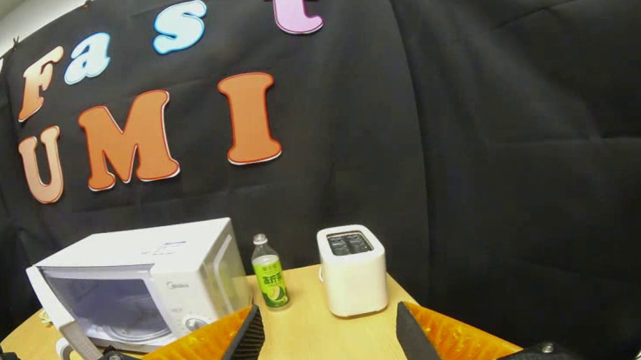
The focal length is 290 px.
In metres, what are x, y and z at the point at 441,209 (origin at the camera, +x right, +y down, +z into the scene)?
(0.445, 0.121, 0.956)

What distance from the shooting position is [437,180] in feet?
3.15

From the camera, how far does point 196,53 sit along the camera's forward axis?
30.63 inches

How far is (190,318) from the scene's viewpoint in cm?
34.9

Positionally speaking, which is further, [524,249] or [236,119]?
[236,119]

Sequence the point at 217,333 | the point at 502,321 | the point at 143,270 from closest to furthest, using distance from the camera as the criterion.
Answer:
the point at 217,333 < the point at 143,270 < the point at 502,321

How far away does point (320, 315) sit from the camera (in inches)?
22.07

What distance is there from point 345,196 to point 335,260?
423 mm

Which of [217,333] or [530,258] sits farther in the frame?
[530,258]

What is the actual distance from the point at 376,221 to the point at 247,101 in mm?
624

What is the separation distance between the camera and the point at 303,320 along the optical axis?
546 millimetres

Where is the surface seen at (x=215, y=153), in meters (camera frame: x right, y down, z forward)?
(-0.331, -0.095, 0.831)

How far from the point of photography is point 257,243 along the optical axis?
0.61m

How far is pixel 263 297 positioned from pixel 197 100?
0.69 m

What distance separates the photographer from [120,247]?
46.5 centimetres

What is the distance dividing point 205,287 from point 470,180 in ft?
2.69

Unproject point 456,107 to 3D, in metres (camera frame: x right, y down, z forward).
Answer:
(0.452, -0.278, 0.828)

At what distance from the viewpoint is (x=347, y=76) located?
2.912 ft

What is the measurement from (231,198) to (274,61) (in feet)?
1.73

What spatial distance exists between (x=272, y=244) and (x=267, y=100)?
1.756 ft

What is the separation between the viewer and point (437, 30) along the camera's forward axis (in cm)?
81.7

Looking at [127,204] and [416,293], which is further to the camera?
[416,293]

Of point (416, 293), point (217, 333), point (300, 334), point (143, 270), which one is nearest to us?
point (217, 333)
